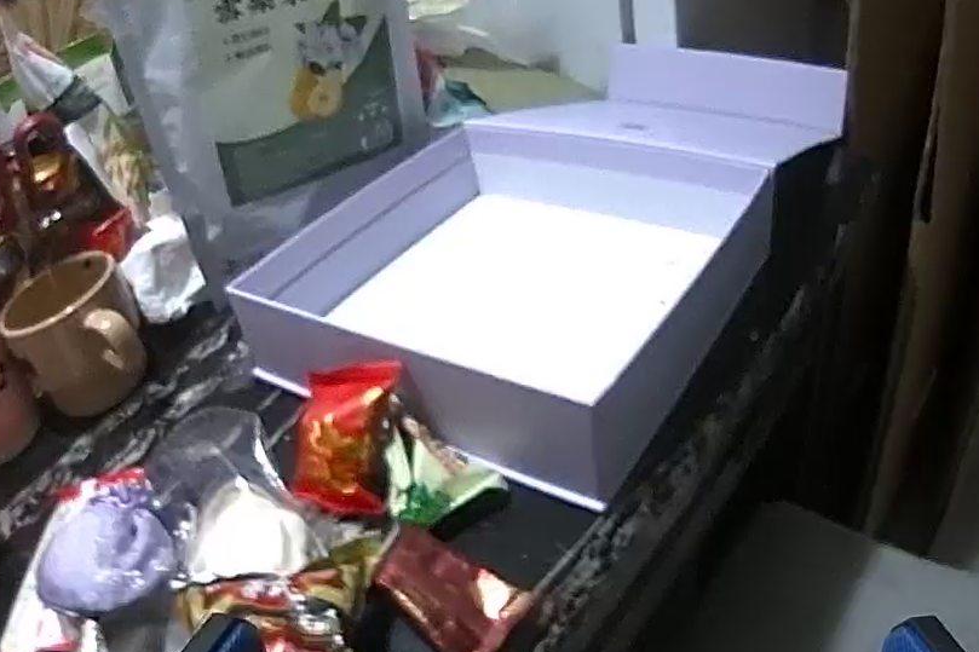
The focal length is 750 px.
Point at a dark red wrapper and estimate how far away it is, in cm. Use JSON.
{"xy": [450, 583], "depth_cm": 27.0}
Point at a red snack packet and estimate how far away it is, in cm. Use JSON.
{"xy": [345, 436], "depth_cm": 30.1}
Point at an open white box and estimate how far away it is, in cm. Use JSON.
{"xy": [517, 288], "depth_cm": 42.7}
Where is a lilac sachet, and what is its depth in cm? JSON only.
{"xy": [105, 553], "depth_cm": 24.4}
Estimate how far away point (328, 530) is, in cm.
30.9
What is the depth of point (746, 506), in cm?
64.6
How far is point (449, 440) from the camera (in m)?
0.330
